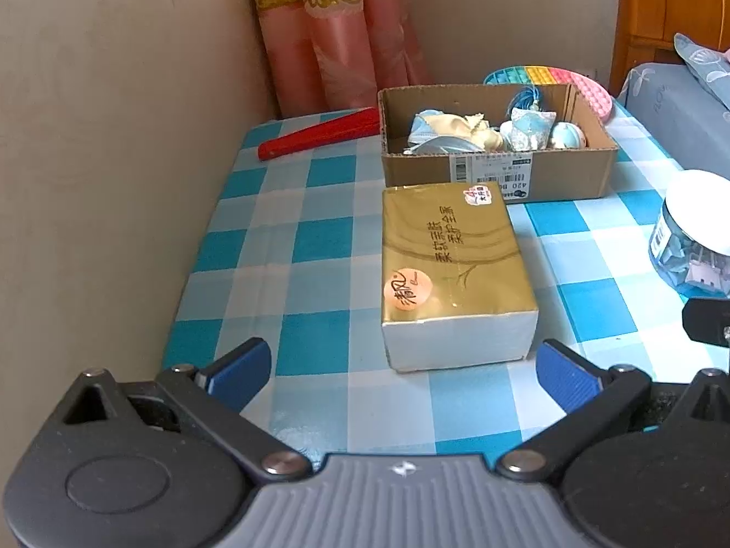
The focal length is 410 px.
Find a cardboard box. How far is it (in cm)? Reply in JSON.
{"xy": [458, 303], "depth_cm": 23.9}
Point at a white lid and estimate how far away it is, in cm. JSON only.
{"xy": [714, 212], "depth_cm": 25.9}
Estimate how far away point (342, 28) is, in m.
0.53
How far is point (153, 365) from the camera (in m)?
0.28
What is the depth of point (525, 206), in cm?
38.7
